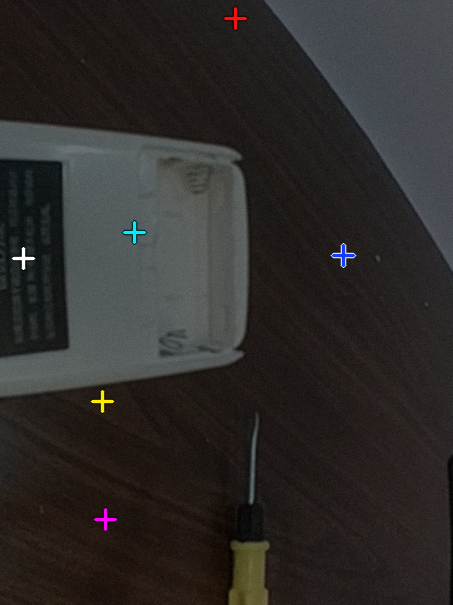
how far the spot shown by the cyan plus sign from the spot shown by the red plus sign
around 37.1 centimetres
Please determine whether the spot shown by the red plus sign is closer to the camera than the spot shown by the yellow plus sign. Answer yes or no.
no
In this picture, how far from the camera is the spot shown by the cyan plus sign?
around 10.5 centimetres
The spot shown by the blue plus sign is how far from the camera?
around 41.2 centimetres
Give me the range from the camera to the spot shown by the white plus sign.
around 8.9 centimetres
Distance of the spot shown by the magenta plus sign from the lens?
around 19.6 centimetres
